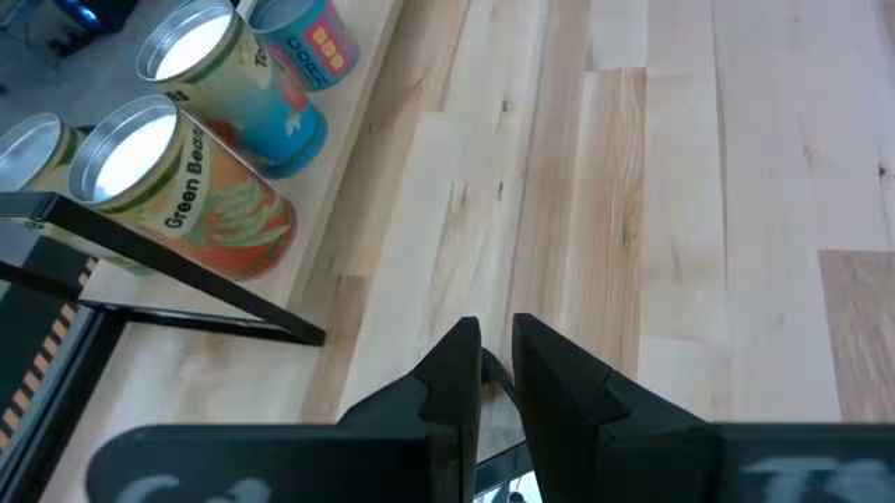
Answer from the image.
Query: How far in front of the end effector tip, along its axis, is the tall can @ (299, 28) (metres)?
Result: 0.258 meters forward.
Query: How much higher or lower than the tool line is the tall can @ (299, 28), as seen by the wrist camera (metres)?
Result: Should be 0.098 meters up.
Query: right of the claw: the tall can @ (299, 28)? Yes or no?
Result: no
